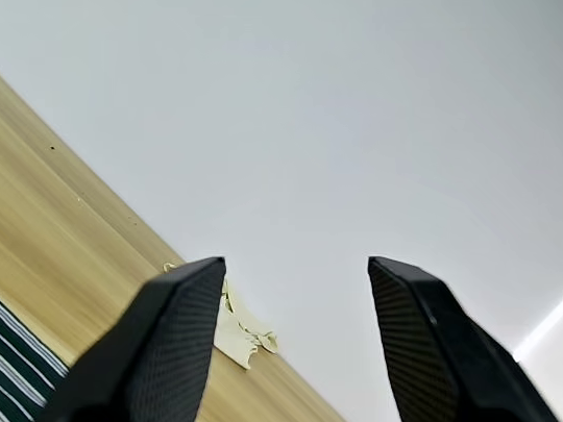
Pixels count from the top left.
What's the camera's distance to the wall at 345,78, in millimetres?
It's 626 mm away.
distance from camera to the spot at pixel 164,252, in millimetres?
570 mm or so.
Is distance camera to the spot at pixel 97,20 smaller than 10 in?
No.
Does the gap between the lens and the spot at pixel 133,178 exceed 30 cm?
Yes.
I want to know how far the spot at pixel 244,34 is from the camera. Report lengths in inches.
Depth: 23.1 in.
